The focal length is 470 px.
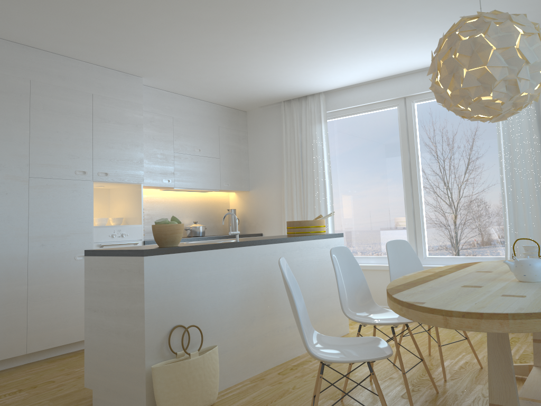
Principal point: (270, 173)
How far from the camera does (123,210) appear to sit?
5091mm

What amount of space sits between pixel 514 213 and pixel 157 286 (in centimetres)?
357

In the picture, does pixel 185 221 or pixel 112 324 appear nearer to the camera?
pixel 112 324

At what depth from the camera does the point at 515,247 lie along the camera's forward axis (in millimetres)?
4518

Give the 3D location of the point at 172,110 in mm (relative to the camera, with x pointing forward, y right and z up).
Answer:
(5629, -1180, 755)

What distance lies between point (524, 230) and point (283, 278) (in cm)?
331

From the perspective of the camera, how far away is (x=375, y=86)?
18.3 ft

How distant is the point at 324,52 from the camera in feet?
14.9

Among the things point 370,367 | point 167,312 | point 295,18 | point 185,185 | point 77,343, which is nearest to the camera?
point 370,367

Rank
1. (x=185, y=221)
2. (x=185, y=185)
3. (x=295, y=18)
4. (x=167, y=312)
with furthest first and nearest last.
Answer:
1. (x=185, y=221)
2. (x=185, y=185)
3. (x=295, y=18)
4. (x=167, y=312)

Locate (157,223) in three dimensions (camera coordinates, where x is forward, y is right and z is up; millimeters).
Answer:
(2955, -716, -318)

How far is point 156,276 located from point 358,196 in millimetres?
3497

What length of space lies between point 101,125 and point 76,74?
1.71 ft

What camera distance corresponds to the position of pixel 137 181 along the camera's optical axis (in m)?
4.87

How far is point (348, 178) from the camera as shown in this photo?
5.83 meters

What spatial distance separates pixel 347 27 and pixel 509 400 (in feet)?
9.88

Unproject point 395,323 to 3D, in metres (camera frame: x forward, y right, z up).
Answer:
(2.64, 0.71, -0.85)

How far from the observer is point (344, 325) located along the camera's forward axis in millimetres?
4418

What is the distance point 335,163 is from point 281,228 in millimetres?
1148

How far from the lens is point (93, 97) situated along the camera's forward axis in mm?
4555

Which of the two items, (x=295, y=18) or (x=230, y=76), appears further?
(x=230, y=76)

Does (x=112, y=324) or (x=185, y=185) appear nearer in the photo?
(x=112, y=324)

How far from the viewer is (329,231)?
18.9ft
